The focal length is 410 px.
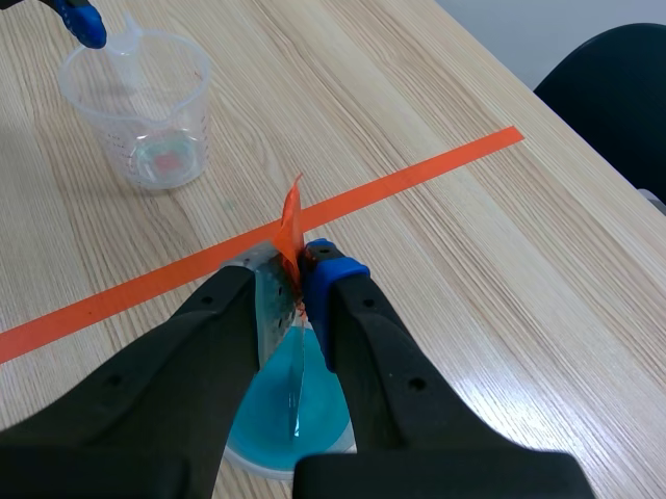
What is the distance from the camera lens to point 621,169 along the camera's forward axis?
1.575ft

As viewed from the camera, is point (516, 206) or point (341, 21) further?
point (341, 21)

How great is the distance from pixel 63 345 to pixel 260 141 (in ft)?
0.72

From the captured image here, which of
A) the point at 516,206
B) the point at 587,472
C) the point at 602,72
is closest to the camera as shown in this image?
the point at 587,472

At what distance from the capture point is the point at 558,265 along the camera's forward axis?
34.8cm

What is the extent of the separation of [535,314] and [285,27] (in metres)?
0.39

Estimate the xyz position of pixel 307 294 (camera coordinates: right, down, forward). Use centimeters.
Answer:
(-0.9, 1.4, 11.9)

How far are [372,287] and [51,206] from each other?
1.028 ft

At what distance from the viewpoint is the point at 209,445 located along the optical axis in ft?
0.27

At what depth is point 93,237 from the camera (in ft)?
0.99

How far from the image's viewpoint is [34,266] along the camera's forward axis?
0.28 m

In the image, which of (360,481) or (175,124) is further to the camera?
(175,124)

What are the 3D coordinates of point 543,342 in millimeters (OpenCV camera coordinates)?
(157, 74, 312)

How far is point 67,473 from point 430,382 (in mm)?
50

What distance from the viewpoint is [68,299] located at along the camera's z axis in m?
0.28

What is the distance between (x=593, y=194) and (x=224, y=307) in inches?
16.40

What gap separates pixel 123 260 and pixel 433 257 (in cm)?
23.8

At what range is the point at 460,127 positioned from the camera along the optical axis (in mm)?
414

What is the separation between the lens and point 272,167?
1.168ft

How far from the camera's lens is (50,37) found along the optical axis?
395mm

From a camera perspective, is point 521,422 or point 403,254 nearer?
point 521,422

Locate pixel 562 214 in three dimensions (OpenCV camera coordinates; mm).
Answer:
(208, -30, 377)

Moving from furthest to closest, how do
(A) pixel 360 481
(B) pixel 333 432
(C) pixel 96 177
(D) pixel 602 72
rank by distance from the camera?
(D) pixel 602 72
(C) pixel 96 177
(B) pixel 333 432
(A) pixel 360 481
